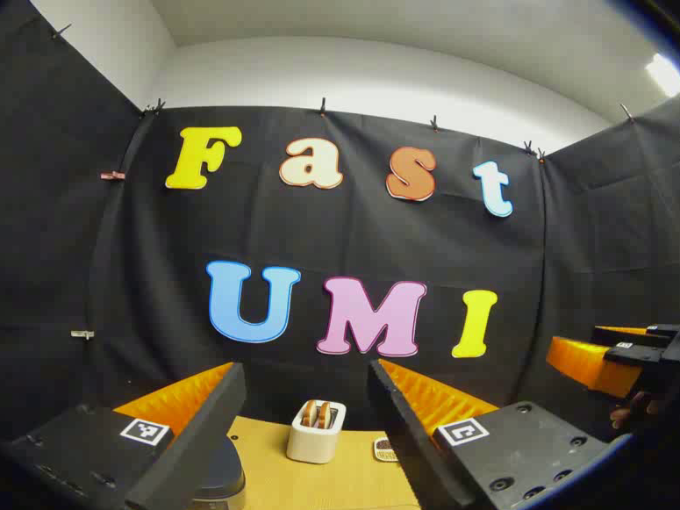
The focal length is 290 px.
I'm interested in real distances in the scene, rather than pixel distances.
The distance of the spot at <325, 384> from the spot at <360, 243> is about 22.6 inches.
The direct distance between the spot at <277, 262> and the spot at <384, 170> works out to 21.7 inches.
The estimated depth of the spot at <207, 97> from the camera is 50.0 inches.
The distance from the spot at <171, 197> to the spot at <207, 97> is 33.1 inches.
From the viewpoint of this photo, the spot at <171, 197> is 37.6 inches away.
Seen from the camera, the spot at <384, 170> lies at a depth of 40.3 inches.
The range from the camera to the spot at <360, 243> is 38.6 inches.
